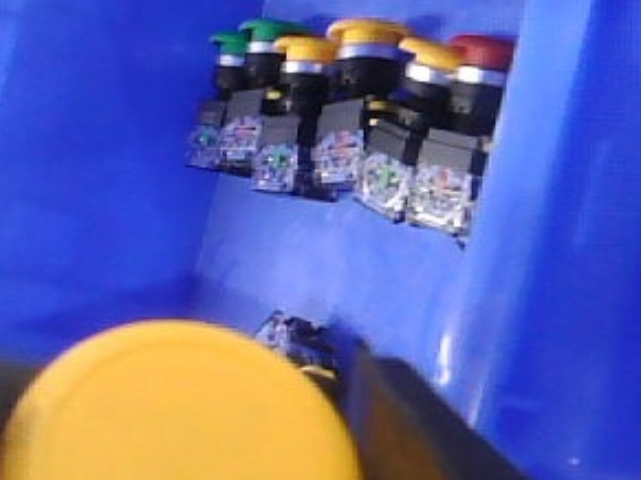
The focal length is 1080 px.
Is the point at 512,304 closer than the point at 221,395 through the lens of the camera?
No

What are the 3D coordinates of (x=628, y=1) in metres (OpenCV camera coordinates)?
(0.054, -0.043, 0.200)

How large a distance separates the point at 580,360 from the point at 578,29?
0.192 ft

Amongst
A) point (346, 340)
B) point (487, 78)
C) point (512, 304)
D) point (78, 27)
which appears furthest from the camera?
point (78, 27)

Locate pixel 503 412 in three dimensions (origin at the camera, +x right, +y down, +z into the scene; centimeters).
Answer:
(3.1, 3.0, 20.0)

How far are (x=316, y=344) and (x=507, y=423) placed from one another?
30.6 cm

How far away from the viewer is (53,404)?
101 mm

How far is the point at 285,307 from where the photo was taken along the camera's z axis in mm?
546

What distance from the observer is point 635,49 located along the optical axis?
0.662ft

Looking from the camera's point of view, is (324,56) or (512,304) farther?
(324,56)

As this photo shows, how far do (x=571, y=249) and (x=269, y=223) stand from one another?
37.8 centimetres

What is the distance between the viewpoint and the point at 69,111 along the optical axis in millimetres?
573

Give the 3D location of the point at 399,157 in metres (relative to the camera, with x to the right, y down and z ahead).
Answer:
(0.032, -0.033, 0.446)

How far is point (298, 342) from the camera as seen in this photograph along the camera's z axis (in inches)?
19.68

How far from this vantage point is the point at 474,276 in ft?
0.683

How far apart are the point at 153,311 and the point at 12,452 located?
528mm

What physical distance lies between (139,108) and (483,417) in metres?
0.428

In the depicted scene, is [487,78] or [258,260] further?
[258,260]

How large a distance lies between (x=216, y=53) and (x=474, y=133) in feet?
0.771

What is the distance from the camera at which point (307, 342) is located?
502 mm

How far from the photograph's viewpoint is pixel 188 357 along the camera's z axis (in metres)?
0.106

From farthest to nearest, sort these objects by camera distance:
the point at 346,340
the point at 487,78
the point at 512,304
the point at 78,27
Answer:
the point at 78,27, the point at 346,340, the point at 487,78, the point at 512,304

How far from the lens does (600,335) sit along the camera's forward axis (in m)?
0.205
